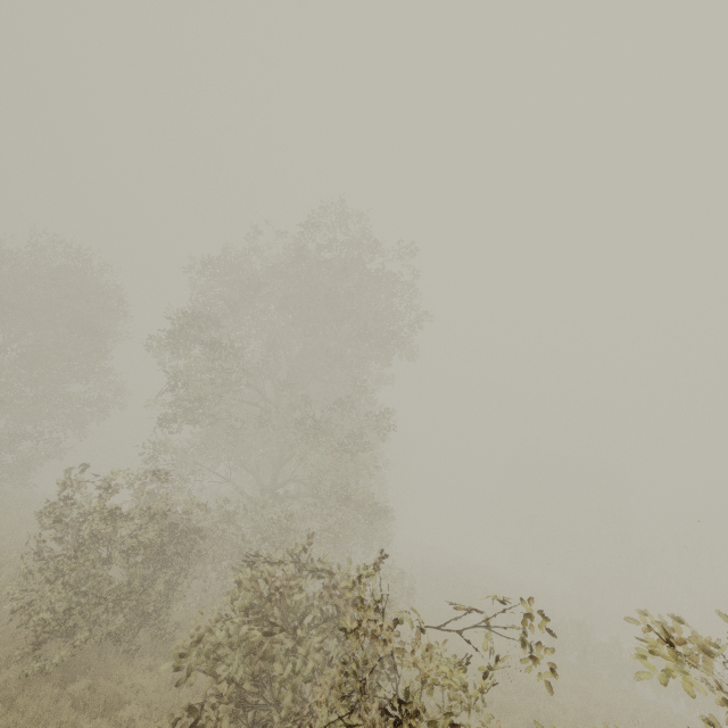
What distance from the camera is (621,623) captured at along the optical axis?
26000 mm

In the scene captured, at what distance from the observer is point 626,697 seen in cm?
1227

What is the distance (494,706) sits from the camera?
9453 millimetres

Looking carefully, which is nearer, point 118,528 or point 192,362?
point 118,528

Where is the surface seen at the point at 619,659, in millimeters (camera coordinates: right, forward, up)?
(10880, 15508, -12576)

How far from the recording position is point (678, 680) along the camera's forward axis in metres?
14.9

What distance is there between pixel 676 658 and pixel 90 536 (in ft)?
31.3

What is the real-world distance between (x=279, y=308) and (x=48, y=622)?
1445 cm

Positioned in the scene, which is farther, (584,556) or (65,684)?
(584,556)

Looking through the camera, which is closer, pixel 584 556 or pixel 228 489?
pixel 228 489

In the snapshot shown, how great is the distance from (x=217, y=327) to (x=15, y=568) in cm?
1035

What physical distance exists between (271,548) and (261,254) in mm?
16647

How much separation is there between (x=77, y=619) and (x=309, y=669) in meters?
5.45

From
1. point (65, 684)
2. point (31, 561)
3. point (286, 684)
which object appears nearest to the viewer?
point (286, 684)

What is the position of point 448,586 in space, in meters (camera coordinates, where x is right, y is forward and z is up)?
(5.50, 23.61, -14.42)

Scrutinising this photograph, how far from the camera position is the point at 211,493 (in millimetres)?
24656

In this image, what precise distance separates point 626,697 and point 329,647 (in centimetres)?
1045

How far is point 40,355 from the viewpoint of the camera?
62.9ft

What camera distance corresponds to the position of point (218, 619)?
5.35 m

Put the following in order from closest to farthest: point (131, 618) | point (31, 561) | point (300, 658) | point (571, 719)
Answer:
point (300, 658) → point (131, 618) → point (571, 719) → point (31, 561)
